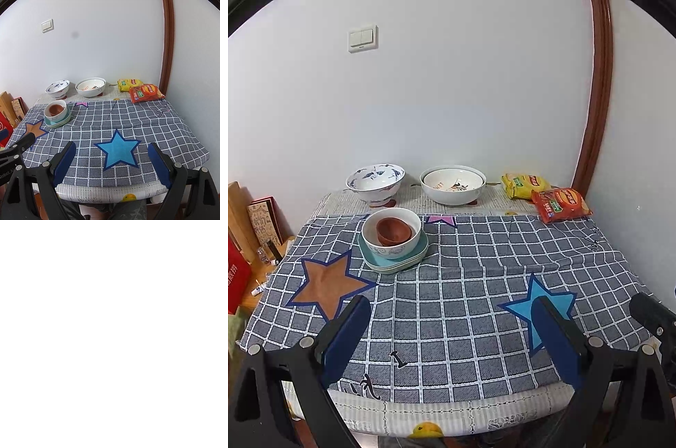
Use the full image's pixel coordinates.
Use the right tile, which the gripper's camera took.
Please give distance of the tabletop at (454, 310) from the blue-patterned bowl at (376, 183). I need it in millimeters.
My estimate is 499 mm.
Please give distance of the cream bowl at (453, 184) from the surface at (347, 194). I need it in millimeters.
My estimate is 369 mm.
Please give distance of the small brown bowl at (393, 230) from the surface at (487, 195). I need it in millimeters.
My estimate is 361 mm.
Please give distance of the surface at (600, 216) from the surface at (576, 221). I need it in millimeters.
My estimate is 216 mm.
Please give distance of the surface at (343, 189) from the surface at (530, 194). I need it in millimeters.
My estimate is 652 mm.
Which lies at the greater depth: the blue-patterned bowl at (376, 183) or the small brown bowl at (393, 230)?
My answer is the blue-patterned bowl.
